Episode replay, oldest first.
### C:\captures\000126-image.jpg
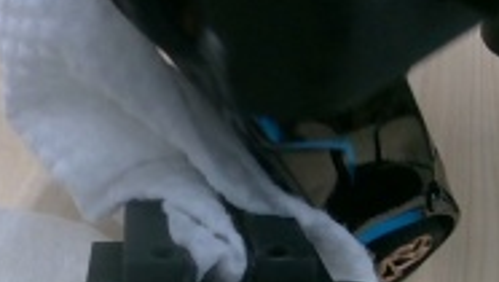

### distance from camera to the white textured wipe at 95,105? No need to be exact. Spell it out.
Twelve centimetres

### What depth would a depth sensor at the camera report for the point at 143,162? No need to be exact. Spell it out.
Eleven centimetres

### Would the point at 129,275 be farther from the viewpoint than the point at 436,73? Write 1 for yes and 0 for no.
0

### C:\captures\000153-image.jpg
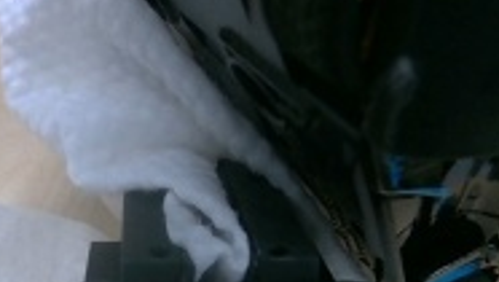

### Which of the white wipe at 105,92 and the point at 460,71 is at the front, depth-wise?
The point at 460,71

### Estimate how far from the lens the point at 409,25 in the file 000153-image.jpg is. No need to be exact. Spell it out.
Five centimetres

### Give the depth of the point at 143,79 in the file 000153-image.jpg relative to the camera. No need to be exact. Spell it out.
Twelve centimetres

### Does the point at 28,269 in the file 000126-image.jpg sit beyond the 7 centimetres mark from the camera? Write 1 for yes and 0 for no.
1

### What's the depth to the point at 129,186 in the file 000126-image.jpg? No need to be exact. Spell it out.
Eleven centimetres

